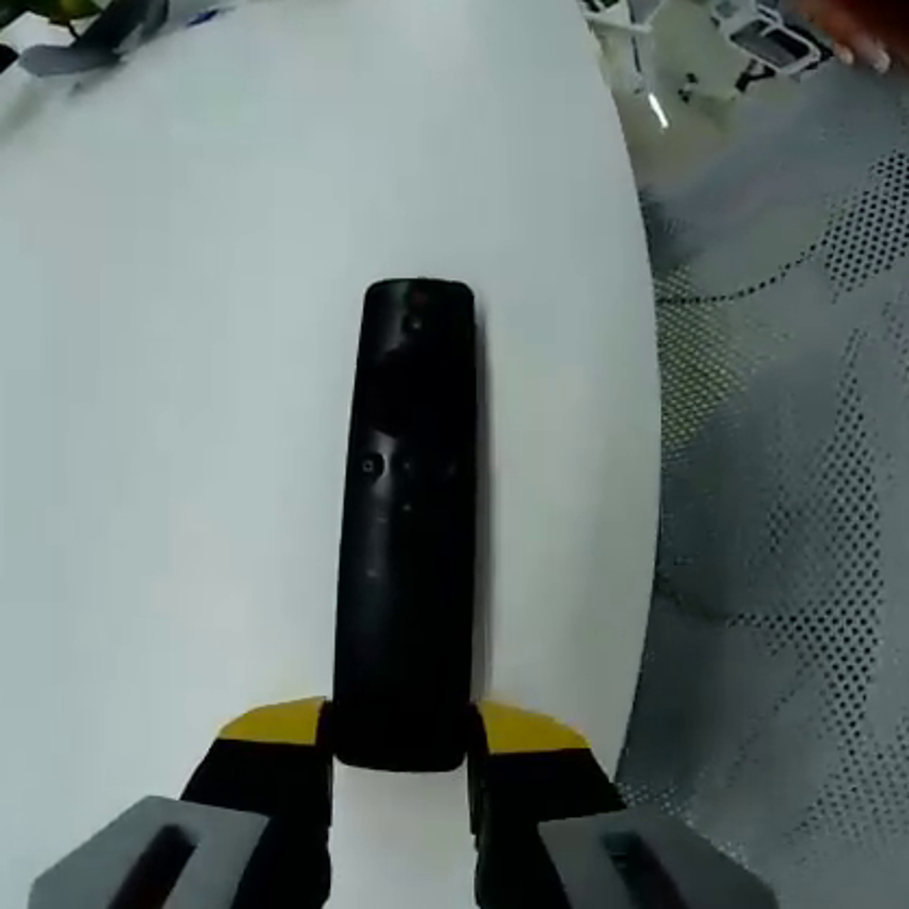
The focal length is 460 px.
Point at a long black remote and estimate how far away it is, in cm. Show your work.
Pixel: (405, 629)
Edge pixels: (344, 520), (474, 529)
Apparent size = √((474 - 344)² + (529 - 520)²) = 130 px
True size ≈ 3.4 cm
Depth = focal length · true size / apparent size = 460 · 3.4 / 130 = 12.0 cm
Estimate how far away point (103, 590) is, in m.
0.14
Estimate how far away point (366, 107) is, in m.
0.19
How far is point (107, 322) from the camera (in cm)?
16.7
